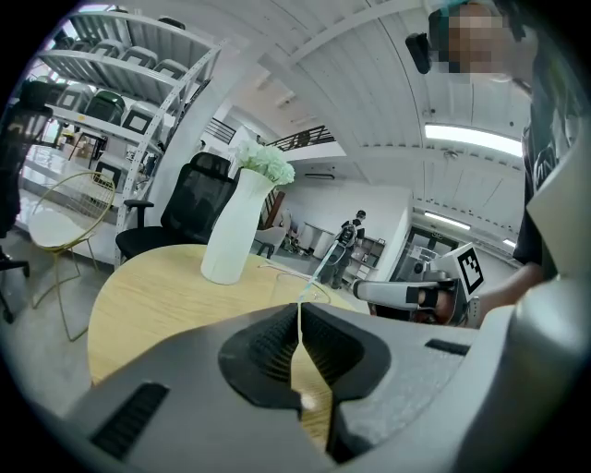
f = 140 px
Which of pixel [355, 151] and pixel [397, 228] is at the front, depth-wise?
pixel [355, 151]
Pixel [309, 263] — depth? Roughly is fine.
10 feet
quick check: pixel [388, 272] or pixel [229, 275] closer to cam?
pixel [229, 275]
